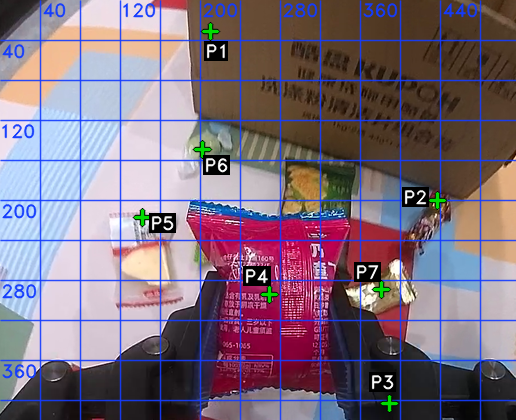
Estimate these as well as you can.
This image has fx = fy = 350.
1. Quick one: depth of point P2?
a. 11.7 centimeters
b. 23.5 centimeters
b
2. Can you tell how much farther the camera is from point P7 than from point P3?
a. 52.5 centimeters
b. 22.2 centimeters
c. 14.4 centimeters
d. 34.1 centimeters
c
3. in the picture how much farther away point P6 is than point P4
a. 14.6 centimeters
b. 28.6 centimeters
a
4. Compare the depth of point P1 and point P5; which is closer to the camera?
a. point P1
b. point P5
a
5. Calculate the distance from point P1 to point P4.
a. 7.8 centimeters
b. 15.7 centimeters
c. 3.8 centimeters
b
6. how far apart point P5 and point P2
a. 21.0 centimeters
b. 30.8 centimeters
a
